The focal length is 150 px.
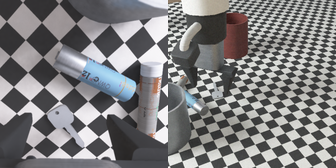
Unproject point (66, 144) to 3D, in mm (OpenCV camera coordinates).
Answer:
(-20, 67, 164)

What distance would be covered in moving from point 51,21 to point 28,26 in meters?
0.02

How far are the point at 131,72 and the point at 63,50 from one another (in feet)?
0.23

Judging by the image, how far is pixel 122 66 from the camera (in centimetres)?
14.1

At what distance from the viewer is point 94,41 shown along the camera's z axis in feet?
0.43

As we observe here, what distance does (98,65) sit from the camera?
12.2cm

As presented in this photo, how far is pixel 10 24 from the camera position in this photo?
119mm

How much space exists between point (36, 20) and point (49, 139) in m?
0.12

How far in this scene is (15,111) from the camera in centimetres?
14.5

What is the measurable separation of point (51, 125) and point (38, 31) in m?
0.09

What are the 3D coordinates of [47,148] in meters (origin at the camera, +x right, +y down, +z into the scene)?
(-0.041, 0.071, 0.164)

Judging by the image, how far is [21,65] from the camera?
13.1 centimetres

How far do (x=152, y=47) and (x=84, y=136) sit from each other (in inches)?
4.35

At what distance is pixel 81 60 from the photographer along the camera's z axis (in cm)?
11.6

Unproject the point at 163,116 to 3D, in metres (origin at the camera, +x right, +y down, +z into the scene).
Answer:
(0.083, 0.035, 0.165)

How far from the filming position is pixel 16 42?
0.12m

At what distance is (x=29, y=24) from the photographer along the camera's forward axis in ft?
0.40
